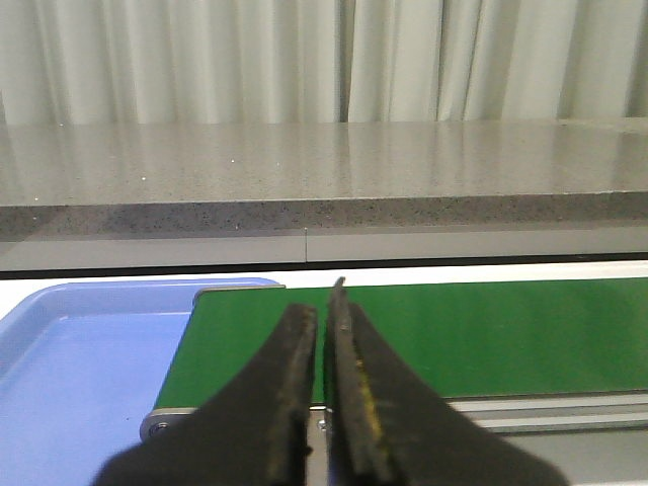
> At what distance from the camera does pixel [76, 223] appear (mm)?
The camera is separated from pixel [76, 223] by 593mm.
> Let me check the distance from pixel [266, 32] to pixel [23, 122]. (Unit: mm)
Taking depth into account, pixel [266, 32] and pixel [23, 122] are 584mm apart.
> what is distance between pixel [159, 274] and pixel [76, 223]
(Unit: mm)
Taking depth into account, pixel [159, 274] and pixel [76, 223] are 114mm apart.
> depth from camera for pixel [380, 367]
(Unit: mm)
The distance from the camera to pixel [380, 367] is 85mm.
> Range to pixel [126, 43] (mm)?
The depth of pixel [126, 43] is 1130mm.
